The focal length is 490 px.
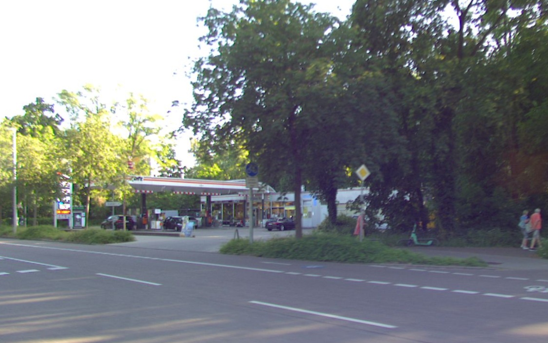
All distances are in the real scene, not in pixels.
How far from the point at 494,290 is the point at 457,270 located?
13.5 feet

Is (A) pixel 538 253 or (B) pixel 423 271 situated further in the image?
(A) pixel 538 253

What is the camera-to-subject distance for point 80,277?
12014mm

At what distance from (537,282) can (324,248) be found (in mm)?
7293

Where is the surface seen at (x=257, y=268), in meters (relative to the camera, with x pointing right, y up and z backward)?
(-0.44, -2.71, -14.02)

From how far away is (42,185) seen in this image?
40661 millimetres

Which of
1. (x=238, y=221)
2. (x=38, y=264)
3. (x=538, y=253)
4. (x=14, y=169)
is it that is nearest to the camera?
(x=38, y=264)

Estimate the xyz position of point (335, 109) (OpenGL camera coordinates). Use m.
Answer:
(2.13, 2.05, -16.56)

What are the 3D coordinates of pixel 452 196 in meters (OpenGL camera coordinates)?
(8.58, -1.15, -22.39)

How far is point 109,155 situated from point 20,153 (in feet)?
67.1

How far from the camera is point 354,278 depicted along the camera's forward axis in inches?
441

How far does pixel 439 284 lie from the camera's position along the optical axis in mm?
9915

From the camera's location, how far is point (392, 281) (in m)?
10.6

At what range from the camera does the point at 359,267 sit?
1371 centimetres

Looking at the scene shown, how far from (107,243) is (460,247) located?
64.7 feet

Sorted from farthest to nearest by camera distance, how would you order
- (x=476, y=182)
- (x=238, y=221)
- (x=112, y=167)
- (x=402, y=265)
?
(x=238, y=221) > (x=112, y=167) > (x=476, y=182) > (x=402, y=265)

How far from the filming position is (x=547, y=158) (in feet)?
105

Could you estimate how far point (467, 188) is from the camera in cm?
2702

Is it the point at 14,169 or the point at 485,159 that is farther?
the point at 14,169

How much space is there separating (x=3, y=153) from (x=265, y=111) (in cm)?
3582

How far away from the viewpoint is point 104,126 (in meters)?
34.6

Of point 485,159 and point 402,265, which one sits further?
point 485,159

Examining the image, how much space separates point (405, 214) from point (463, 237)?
4.06 metres
